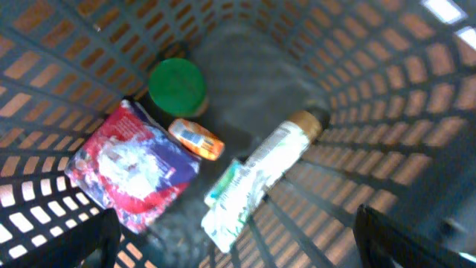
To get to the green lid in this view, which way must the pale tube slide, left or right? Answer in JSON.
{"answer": "left"}
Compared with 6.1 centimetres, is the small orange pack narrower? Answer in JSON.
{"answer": true}
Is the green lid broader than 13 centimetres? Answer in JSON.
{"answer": false}
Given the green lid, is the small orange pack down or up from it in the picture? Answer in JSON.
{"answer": "down"}
